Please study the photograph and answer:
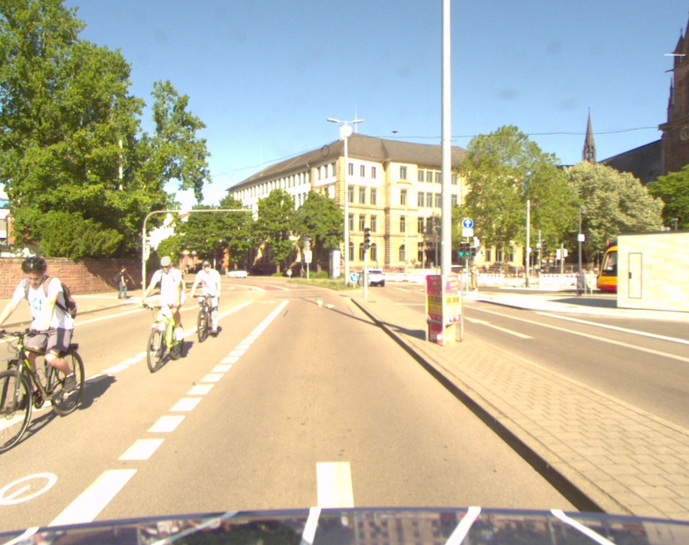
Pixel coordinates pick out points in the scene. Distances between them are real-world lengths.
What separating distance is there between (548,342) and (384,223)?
227ft

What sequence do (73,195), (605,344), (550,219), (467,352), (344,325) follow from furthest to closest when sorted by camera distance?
1. (550,219)
2. (73,195)
3. (344,325)
4. (605,344)
5. (467,352)

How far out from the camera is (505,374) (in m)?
6.82

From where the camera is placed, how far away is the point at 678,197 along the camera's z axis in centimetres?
8089

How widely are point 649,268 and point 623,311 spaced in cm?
181

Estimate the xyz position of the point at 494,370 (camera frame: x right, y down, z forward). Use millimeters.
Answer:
(2184, 1447, 7112)

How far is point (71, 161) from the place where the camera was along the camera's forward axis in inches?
1333

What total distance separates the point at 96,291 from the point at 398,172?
5729 centimetres

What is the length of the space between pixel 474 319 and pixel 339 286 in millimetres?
19483

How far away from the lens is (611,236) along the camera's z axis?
6410cm

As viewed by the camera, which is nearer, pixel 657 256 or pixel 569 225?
pixel 657 256

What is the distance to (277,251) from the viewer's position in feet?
253

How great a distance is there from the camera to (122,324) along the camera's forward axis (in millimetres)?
15081

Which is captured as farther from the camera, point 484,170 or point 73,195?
point 484,170

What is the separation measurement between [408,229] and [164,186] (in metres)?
52.3

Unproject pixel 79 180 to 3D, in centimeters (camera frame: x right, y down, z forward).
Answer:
(-1734, -598, 2973)

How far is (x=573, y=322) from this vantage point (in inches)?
595

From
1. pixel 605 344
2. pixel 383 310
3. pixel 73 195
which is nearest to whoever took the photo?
pixel 605 344

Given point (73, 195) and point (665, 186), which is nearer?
point (73, 195)

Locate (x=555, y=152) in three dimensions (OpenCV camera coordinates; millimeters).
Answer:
(27115, -15405, 62755)

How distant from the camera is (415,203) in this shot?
80068 millimetres

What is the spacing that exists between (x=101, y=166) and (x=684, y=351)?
31043mm

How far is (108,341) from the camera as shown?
11.4m
